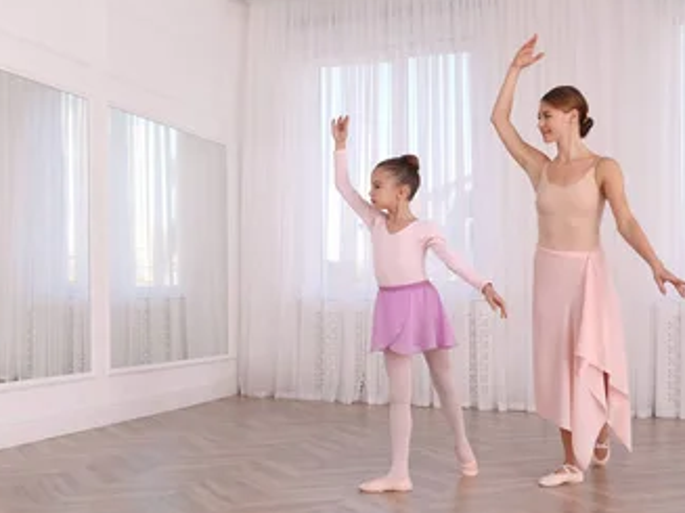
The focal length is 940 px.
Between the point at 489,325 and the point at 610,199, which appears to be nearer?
the point at 610,199

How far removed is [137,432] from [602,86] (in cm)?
383

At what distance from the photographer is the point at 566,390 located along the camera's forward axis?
159 inches

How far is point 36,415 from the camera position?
4885mm

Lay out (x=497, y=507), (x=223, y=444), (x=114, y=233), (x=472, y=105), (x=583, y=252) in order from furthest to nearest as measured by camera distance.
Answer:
(x=472, y=105), (x=114, y=233), (x=223, y=444), (x=583, y=252), (x=497, y=507)

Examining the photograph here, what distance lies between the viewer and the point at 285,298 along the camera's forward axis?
718 cm

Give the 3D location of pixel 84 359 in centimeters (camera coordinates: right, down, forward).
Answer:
(-150, 60, 535)

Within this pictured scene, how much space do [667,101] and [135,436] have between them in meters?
4.05

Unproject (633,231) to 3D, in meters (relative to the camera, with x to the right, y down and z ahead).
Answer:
(1.19, -0.10, 4.07)

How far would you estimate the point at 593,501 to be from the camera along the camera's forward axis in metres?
3.63

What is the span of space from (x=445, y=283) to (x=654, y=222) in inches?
55.4

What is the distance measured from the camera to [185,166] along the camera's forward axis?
6650 mm

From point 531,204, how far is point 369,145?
122 cm

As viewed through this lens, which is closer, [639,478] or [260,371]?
[639,478]

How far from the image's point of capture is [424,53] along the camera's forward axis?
22.7 feet

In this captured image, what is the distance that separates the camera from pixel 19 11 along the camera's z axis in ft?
16.0

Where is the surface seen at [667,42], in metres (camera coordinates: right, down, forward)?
(2.10, -1.39, 6.52)

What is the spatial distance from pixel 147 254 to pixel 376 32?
2422 mm

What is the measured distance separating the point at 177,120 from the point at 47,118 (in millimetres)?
1565

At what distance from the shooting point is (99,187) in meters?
5.57

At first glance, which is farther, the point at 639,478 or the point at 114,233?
the point at 114,233

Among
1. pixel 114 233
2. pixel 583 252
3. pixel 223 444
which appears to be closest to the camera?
pixel 583 252

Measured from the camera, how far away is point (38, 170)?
495 centimetres
